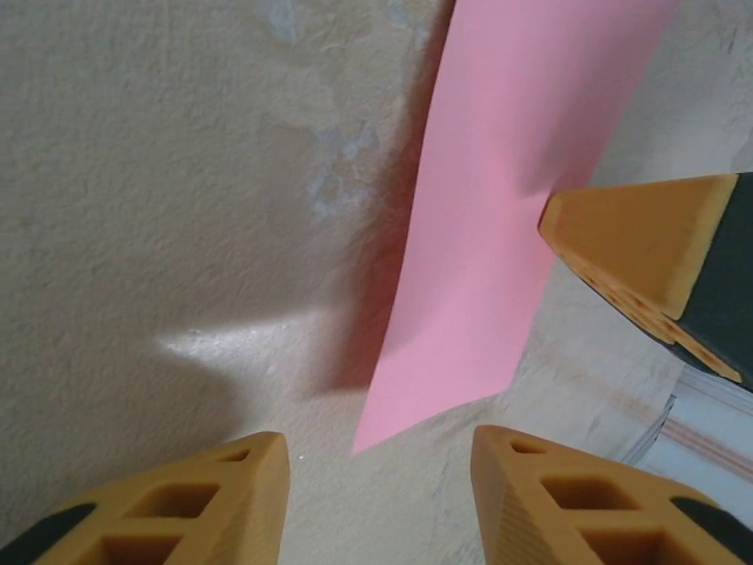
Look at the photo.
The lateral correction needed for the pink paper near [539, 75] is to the right.
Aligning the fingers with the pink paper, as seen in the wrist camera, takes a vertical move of 0.067 metres up.
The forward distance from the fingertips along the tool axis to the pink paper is 0.065 metres.
